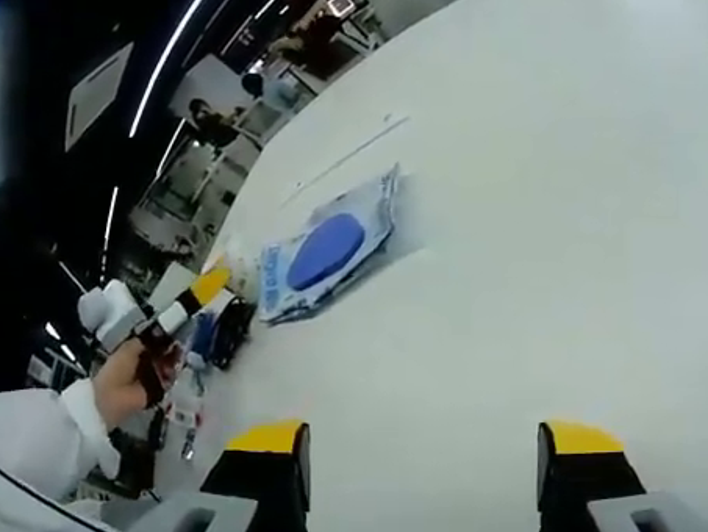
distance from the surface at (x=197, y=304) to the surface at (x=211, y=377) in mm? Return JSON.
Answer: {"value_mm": 189}
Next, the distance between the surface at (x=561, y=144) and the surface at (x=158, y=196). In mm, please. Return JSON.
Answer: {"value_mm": 5934}
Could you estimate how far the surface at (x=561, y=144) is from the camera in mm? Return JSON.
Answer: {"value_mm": 195}
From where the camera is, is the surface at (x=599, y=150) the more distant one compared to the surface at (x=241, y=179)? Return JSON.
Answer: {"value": false}
